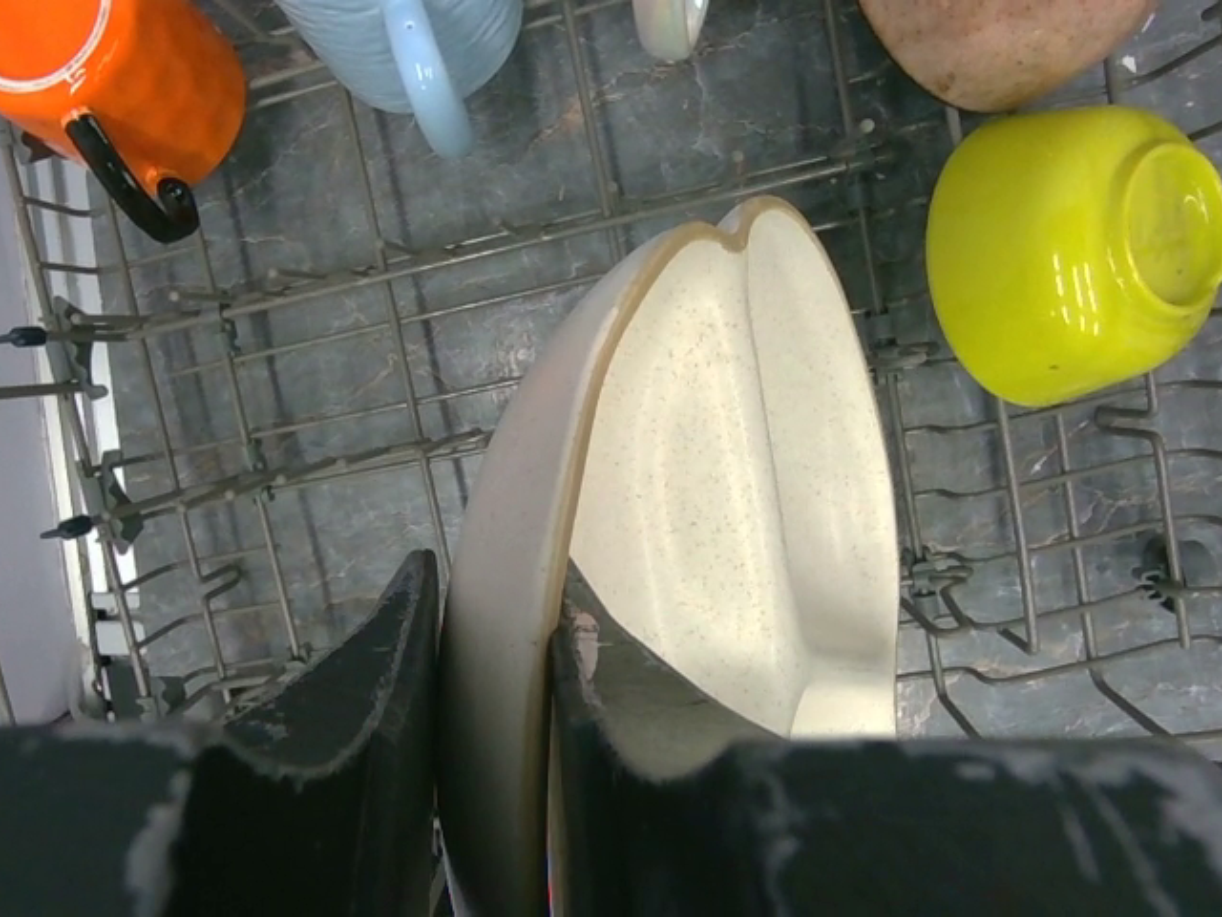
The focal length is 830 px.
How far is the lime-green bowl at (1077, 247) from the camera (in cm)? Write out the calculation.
Physical span ≈ 9.7 cm
Edges: (1060, 111), (1100, 387)
Apparent span = √((1100 - 1060)² + (387 - 111)²) = 279 px
Depth = focal length · physical span / apparent span = 830 · 9.7 / 279 = 28.9 cm
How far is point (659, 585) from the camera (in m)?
0.167
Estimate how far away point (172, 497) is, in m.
0.409
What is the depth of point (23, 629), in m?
0.505
